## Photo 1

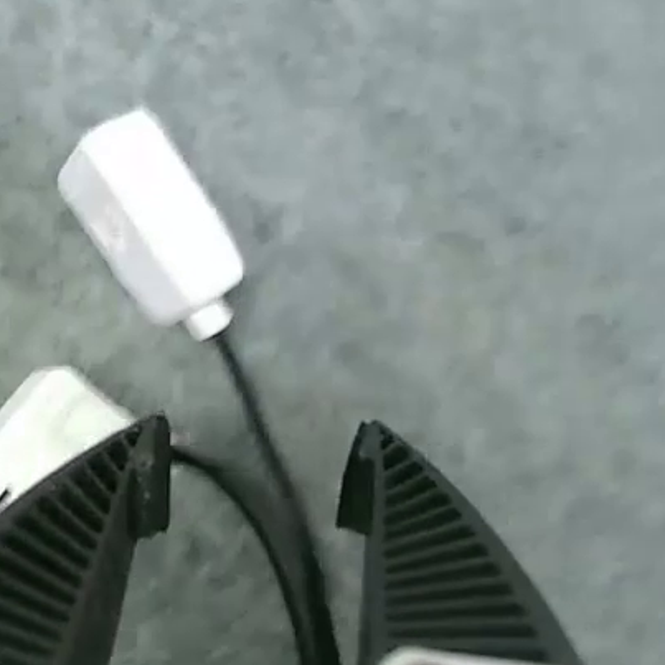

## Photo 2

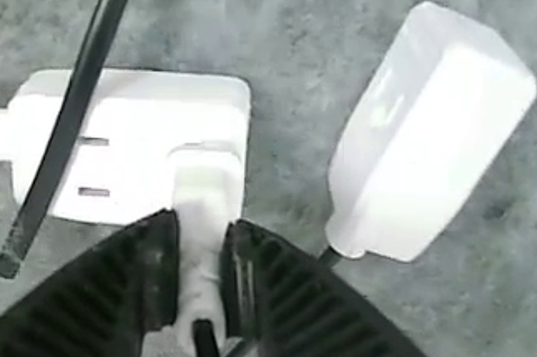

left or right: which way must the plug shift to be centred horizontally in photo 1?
Right
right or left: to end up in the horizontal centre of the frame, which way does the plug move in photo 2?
Left
